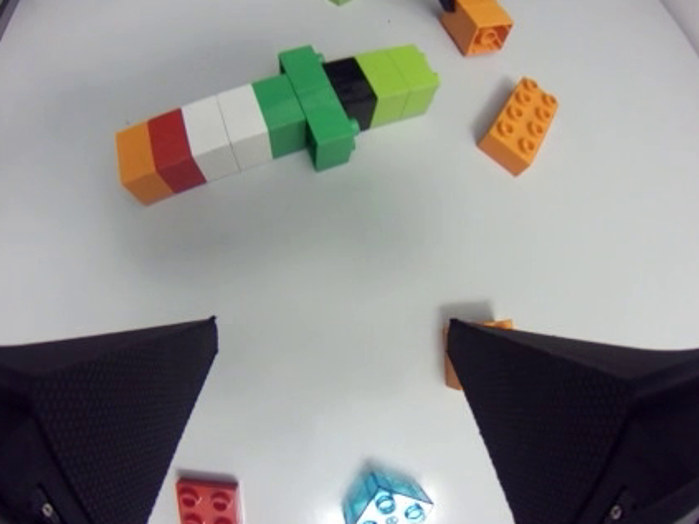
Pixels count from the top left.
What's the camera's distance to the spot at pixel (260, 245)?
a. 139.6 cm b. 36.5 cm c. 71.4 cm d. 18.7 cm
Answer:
d.
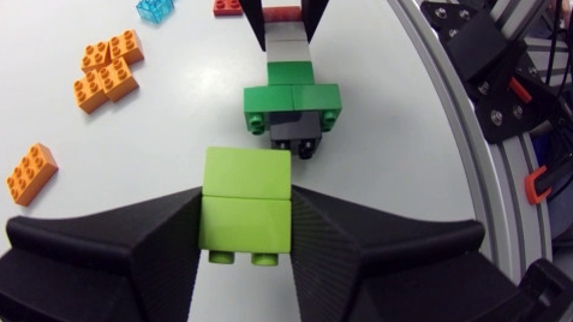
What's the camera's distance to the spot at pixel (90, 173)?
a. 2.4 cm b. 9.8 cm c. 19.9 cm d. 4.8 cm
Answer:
c.
